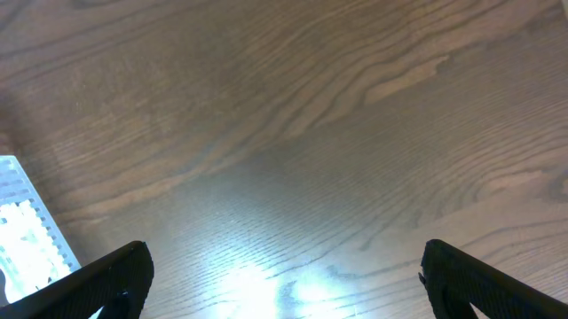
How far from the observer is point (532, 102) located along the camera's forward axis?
0.37m

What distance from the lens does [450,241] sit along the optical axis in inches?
15.35

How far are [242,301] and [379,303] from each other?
0.19m

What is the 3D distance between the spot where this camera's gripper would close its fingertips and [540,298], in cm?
6.5

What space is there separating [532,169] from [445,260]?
415mm

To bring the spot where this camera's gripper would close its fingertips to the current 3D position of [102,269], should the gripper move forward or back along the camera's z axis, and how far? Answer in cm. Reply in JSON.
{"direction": "back", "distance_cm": 2.3}

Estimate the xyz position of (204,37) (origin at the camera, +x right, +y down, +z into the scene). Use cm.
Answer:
(-9.6, -15.0, 35.7)

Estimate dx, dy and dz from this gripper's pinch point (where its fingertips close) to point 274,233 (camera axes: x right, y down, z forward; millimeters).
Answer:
(-9, 66, 290)

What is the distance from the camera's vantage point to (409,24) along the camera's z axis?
35.9 centimetres

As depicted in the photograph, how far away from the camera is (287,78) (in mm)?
364

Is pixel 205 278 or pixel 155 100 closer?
pixel 155 100

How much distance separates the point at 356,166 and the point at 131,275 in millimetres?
326

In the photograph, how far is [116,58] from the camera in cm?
35.8

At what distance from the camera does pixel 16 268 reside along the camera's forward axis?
363 millimetres

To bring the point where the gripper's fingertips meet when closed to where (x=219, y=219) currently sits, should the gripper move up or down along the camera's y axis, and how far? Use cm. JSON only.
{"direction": "down", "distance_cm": 4.6}

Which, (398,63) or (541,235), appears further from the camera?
(541,235)

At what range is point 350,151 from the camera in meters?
0.38

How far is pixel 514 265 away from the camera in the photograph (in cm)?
39.5

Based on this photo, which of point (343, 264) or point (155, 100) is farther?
point (343, 264)

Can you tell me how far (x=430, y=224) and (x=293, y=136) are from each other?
0.22 meters

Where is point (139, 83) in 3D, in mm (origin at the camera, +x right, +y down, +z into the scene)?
(-179, -94, 362)

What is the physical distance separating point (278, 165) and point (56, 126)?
0.29 meters

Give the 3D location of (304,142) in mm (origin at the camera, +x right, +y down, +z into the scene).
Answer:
(30, -21, 373)

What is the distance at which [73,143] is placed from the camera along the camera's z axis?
369mm

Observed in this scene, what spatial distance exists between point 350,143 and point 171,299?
0.32 m
